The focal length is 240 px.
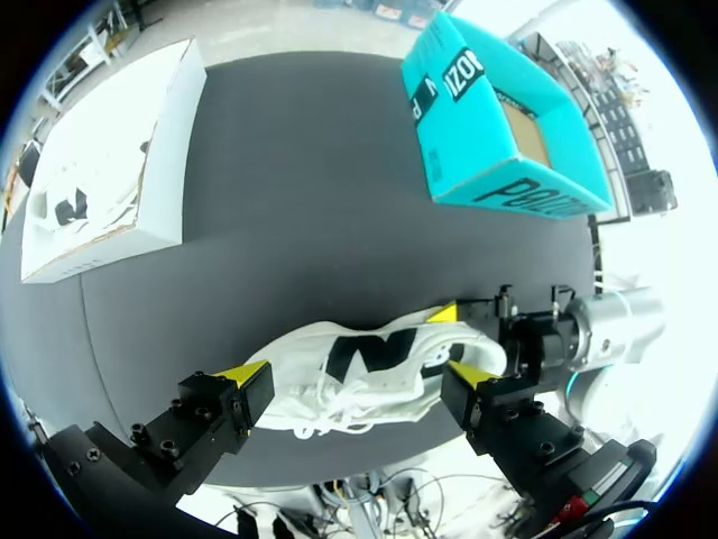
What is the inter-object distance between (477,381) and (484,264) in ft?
0.964

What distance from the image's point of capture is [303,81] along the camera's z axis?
0.259 m

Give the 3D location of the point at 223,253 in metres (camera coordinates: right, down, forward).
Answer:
(-0.157, -0.026, 0.239)

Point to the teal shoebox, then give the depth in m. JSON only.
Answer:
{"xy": [494, 125], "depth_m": 0.165}

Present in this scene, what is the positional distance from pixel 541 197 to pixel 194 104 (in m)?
0.513

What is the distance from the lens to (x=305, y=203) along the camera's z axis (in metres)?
0.264

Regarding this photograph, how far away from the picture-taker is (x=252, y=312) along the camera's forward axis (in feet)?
0.815

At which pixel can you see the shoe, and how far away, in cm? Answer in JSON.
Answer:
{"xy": [359, 366], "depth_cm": 20.5}

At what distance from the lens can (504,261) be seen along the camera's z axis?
1.125 feet

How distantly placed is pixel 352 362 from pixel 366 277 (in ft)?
0.351

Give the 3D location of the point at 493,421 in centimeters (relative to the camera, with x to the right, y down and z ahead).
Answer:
(4.5, 5.0, 6.0)

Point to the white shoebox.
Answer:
[113,145]

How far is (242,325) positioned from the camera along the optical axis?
0.804ft

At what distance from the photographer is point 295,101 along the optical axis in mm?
257

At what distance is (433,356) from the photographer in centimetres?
26.1

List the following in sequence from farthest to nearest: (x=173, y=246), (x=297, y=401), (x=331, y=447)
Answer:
(x=331, y=447) > (x=173, y=246) > (x=297, y=401)

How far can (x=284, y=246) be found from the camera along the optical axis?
25.8cm

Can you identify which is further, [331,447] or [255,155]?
[331,447]

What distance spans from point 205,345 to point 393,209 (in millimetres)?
289

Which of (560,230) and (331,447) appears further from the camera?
(560,230)
